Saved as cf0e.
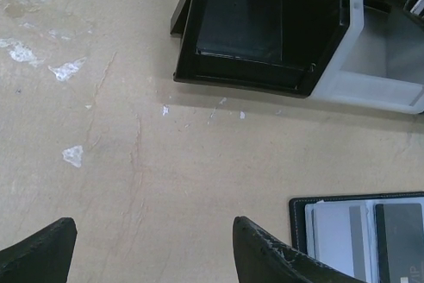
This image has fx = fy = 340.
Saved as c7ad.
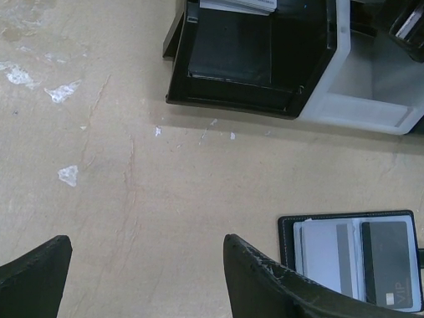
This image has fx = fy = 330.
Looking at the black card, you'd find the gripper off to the left in this shot.
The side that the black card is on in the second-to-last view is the right.
